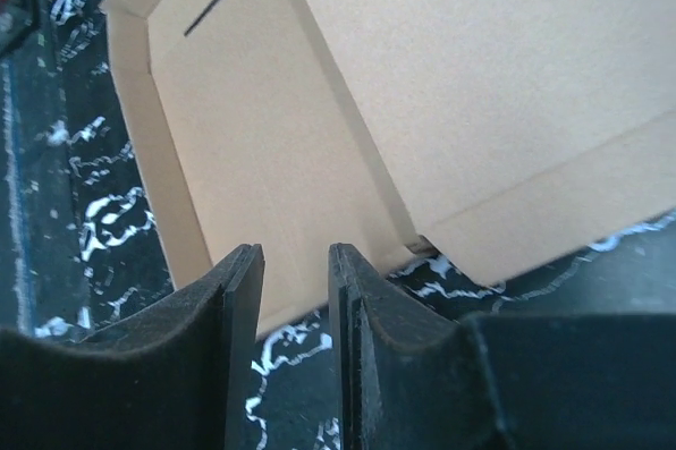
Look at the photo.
You're trying to reach the thin brown corrugated-cardboard paper box at 233,91. Move left or right?
Left.
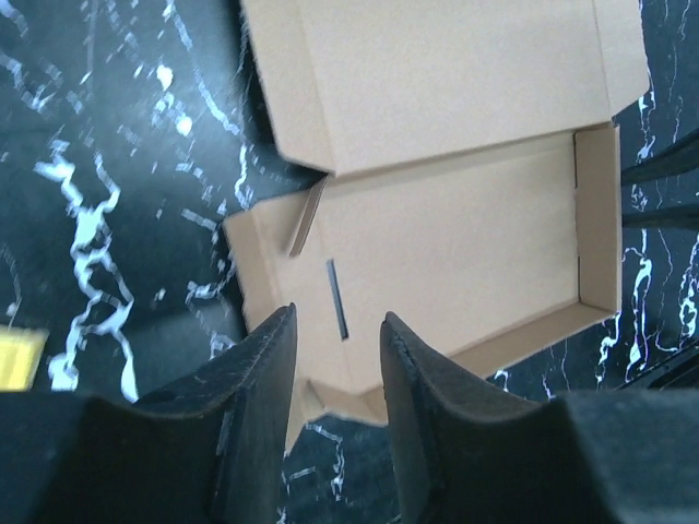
You're trying to reach the thin brown corrugated-cardboard paper box at 454,117. Move left or right?
Right.
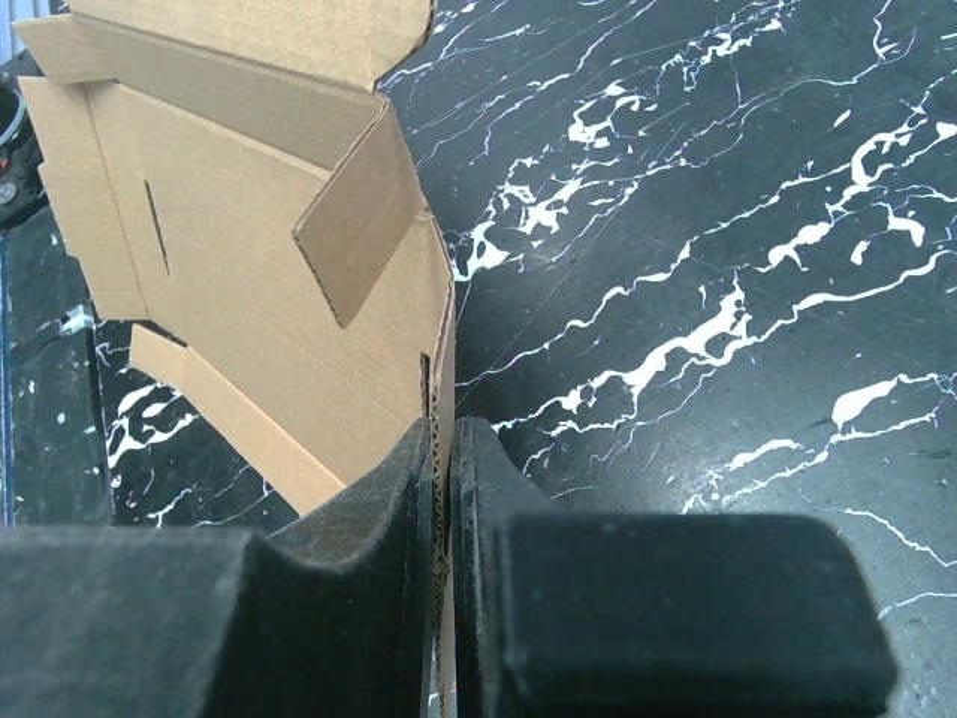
You're trying to reach the thin brown corrugated-cardboard paper box at 231,178. Move left or right?
Left.
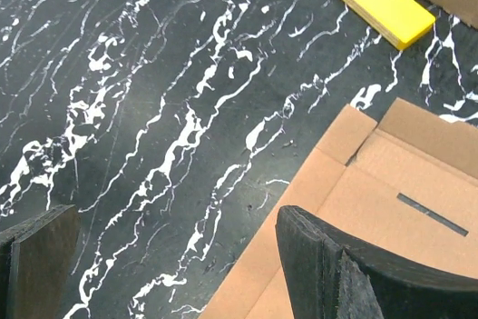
You're trying to reach the yellow block at 395,14. Move left or right?
Right.
